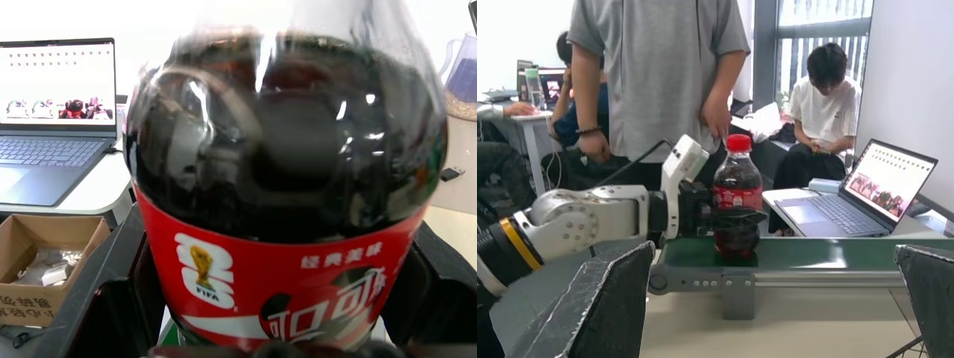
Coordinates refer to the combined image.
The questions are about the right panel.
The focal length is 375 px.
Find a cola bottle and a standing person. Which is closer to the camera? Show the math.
Cola bottle: at (736, 198), depth ≈ 45.0 cm
Standing person: at (655, 70), depth ≈ 97.5 cm
Depths: 45.0 < 97.5
Closer: cola bottle
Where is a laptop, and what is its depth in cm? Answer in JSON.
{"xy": [888, 179], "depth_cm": 107.1}
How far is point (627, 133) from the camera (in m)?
1.016
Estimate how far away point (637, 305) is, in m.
0.086
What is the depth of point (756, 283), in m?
0.460
